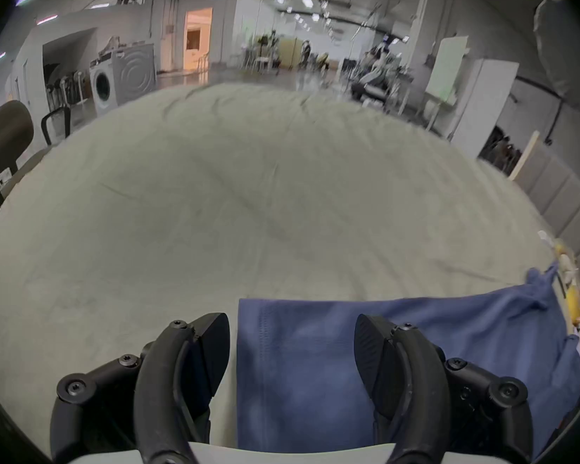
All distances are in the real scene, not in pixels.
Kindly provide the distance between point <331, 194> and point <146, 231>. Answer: 0.196 m.
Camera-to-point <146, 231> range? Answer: 0.155 m.
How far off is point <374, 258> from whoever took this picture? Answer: 0.171 m.
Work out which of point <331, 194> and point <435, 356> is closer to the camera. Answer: Point <435, 356>.
